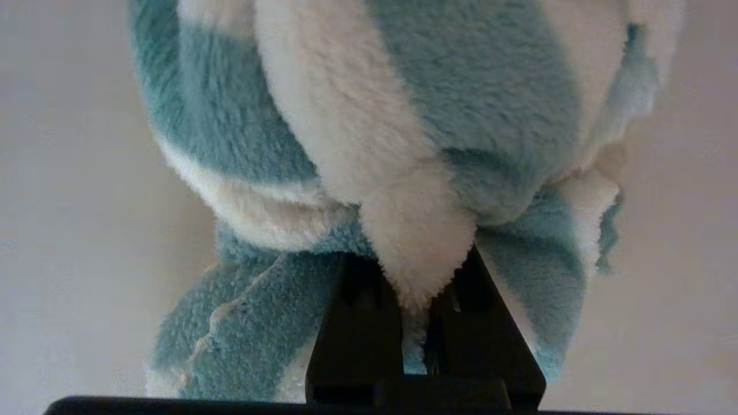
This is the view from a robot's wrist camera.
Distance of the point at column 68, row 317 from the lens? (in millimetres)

169 mm.

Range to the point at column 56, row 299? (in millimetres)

167 mm.

